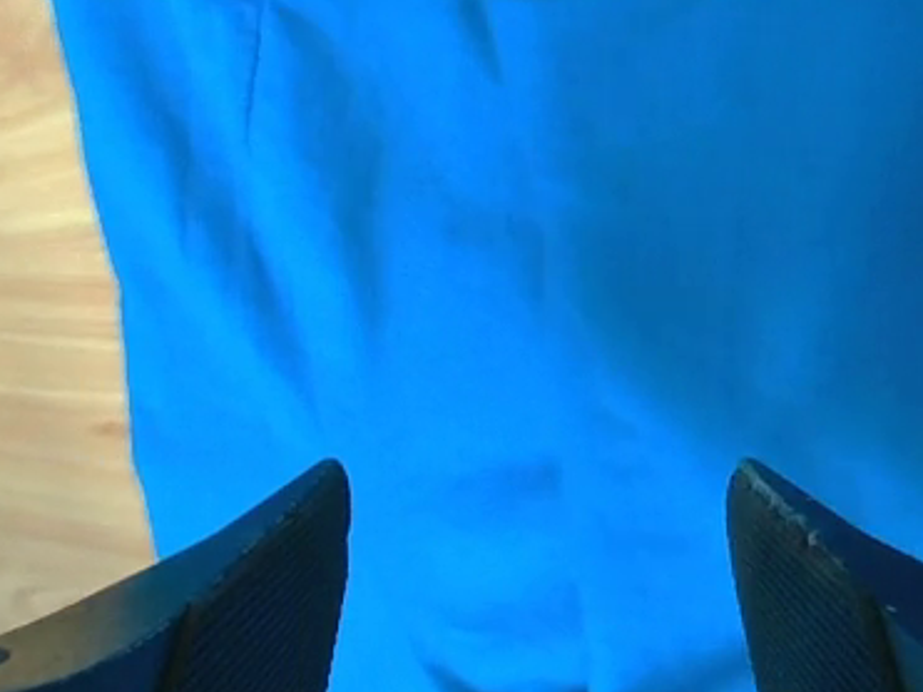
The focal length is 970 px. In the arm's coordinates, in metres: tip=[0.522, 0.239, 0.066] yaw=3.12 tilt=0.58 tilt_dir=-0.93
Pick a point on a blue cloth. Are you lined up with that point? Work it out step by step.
Blue cloth: pixel (707, 217)
Where the gripper would land: (611, 401)
Gap right in the image: about 0.016 m
Gap up in the image: about 0.036 m
Image right, in the arm's axes = (cos(yaw), sin(yaw)) = (cos(3.12), sin(3.12)) = (-1.000, 0.022)
Image up, in the arm's axes = (-sin(yaw), cos(yaw)) = (-0.022, -1.000)
Move = gap right * image right + gap up * image up = 0.016 * (-1.000, 0.022) + 0.036 * (-0.022, -1.000) = (-0.017, -0.036) m
Goal = tip + move = (0.522, 0.239) + (-0.017, -0.036) = (0.505, 0.203) m
Length of the move = sqrt((-0.017)^2 + (-0.036)^2) = 0.040 m
Lined up (within 0.02 m)? 0.040 >= 0.02, so no
